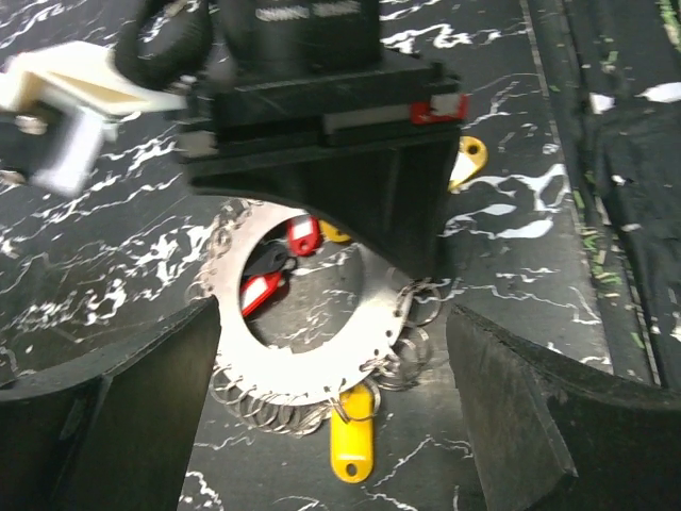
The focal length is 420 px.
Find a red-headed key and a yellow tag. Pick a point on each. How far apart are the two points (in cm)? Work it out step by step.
Red-headed key: at (303, 228), depth ~ 26.5 cm
Yellow tag: at (353, 437), depth ~ 20.9 cm
Difference in the image plane ~ 11.3 cm
Depth difference = 26.5 - 20.9 = 5.6 cm
Straight-line distance = sqrt(difference in the image plane**2 + depth difference**2) = sqrt(11.3**2 + 5.6**2) = 12.6 cm
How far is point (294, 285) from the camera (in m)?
0.260
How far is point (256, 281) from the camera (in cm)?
26.7
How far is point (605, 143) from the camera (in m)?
0.215
